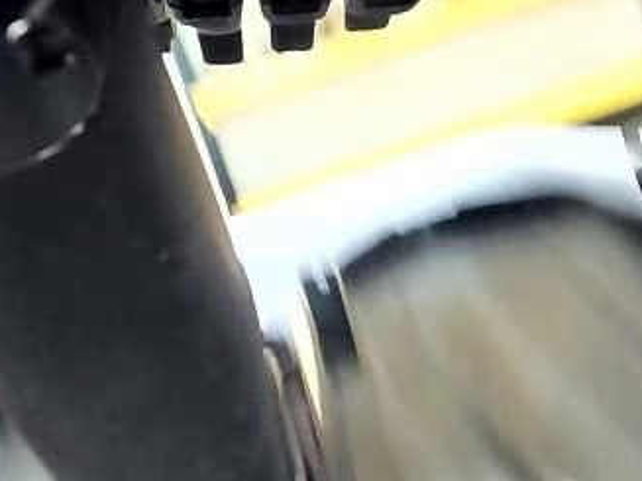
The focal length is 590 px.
true distance point x=254, y=468 to point x=124, y=401 = 2.3 cm
point x=132, y=480 depth from viewpoint = 7.6 cm
point x=256, y=350 observed depth = 7.9 cm
depth reading for point x=124, y=401 = 6.9 cm
point x=99, y=442 depth (from camera) = 7.2 cm
point x=254, y=468 depth from viewpoint = 8.3 cm
depth at point x=156, y=40 = 6.0 cm
